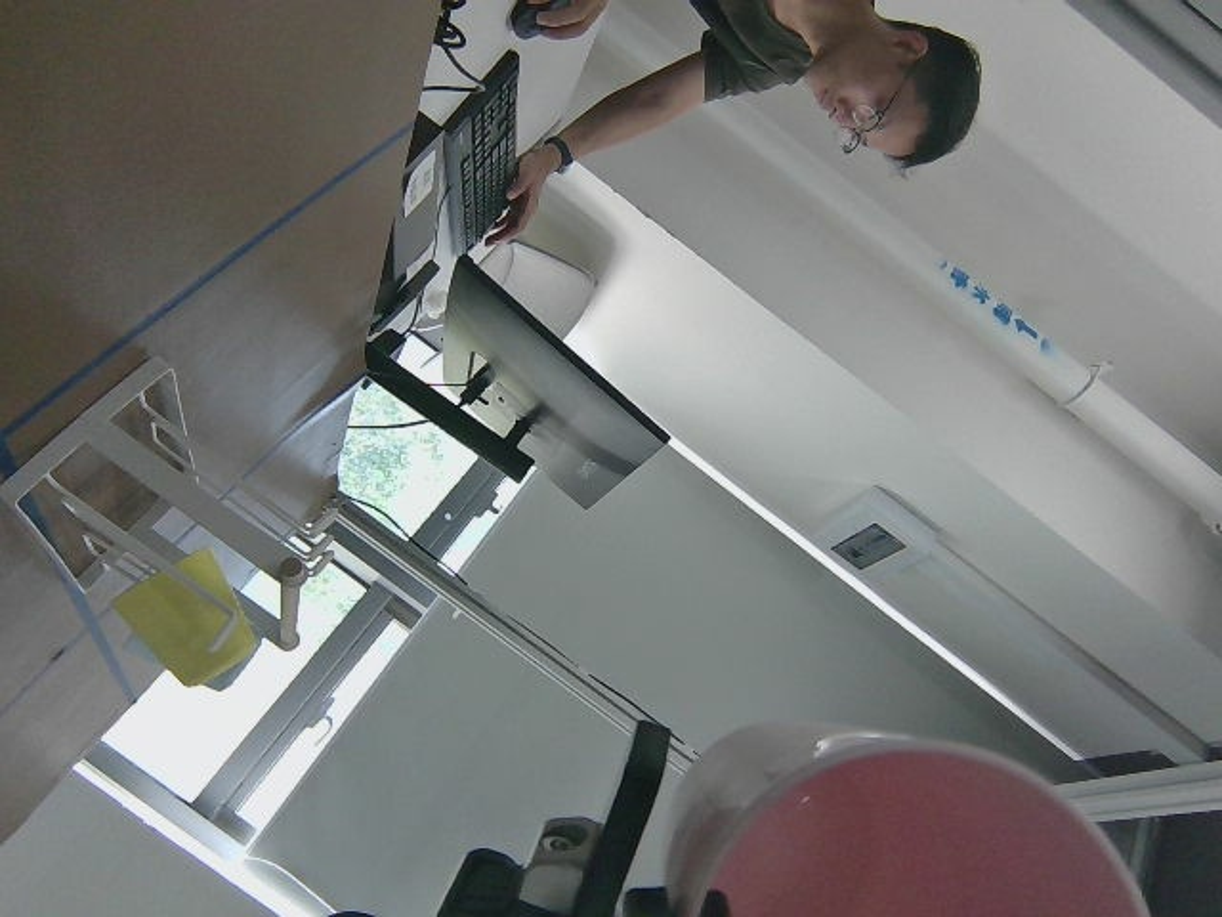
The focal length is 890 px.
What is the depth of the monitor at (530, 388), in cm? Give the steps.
Actual span ≈ 31.4 cm
Edges: (444, 312), (627, 474)
Span in the image = √((627 - 444)² + (474 - 312)²) = 244 px
Depth = focal length × actual span / span in the image = 890 × 31.4 / 244 = 114.5 cm
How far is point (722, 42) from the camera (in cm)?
154.6
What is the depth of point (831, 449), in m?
2.60
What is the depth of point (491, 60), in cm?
108.4
